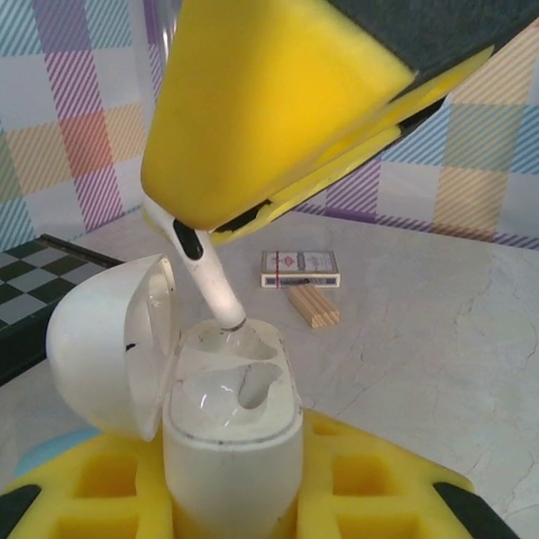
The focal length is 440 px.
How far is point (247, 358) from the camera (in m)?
0.074
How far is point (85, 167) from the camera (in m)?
0.700
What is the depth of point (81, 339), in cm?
6.0
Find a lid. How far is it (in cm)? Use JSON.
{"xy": [111, 337], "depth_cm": 5.9}
